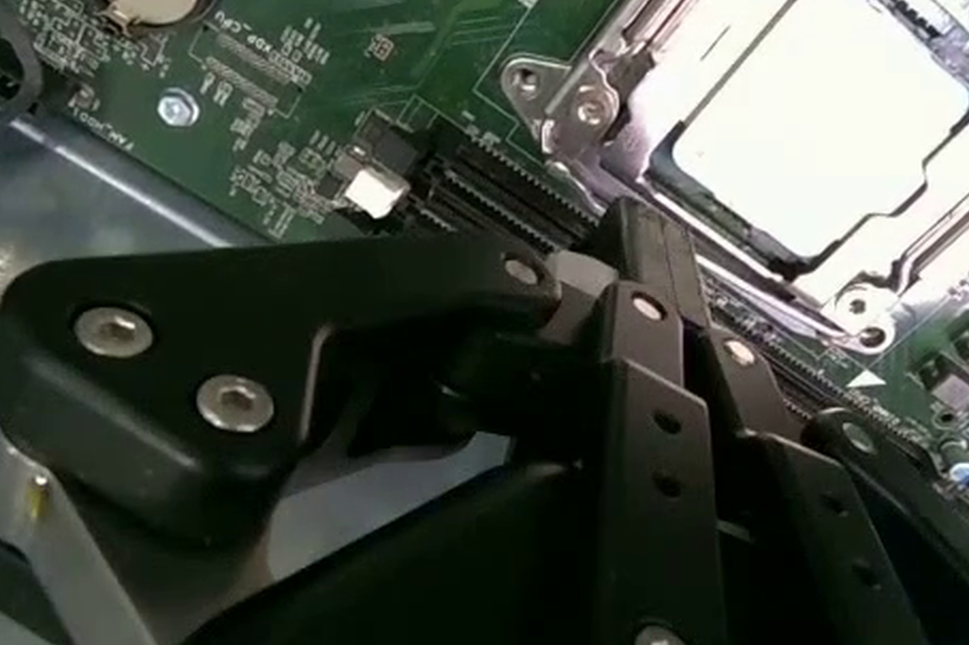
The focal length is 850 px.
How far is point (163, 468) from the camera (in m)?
0.069
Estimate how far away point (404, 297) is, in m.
0.099
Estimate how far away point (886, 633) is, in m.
0.078
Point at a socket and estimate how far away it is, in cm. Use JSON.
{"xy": [600, 65], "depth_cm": 15.5}
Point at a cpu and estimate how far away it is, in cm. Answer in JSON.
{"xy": [824, 120], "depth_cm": 15.6}
